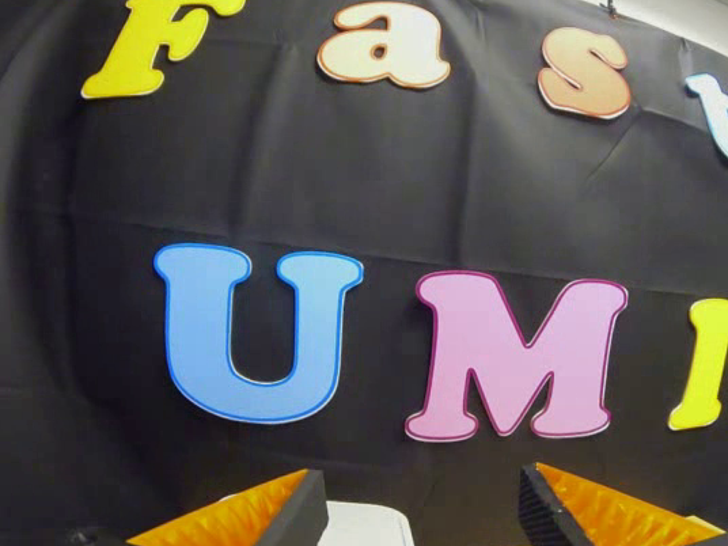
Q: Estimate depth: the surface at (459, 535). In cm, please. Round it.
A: 65
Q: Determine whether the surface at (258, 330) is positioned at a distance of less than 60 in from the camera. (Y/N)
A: Y.
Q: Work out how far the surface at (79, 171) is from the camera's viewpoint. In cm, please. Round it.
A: 66
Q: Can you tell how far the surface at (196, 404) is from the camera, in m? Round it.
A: 0.66
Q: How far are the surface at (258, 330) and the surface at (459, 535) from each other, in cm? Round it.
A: 55
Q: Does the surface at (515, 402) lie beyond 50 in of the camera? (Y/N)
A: N.
